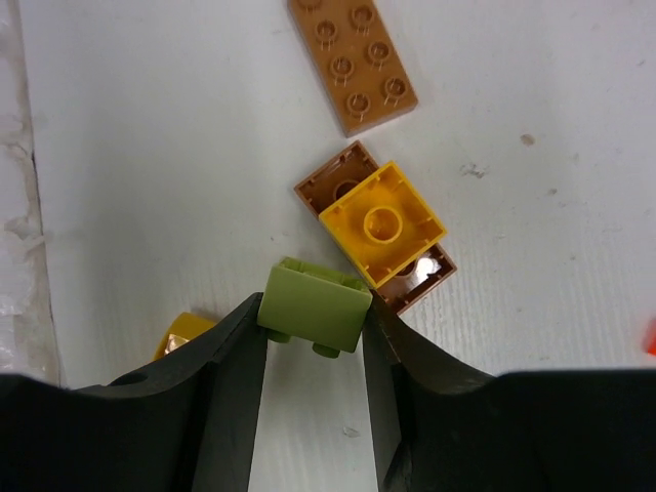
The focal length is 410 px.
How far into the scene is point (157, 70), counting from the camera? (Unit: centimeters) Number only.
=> 16.9
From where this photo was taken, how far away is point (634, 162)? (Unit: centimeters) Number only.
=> 17.2
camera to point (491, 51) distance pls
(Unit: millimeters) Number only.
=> 172
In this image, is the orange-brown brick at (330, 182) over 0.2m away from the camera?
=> Nope.
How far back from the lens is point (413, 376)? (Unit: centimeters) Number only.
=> 7.2
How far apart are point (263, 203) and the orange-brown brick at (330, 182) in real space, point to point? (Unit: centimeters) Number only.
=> 3.0
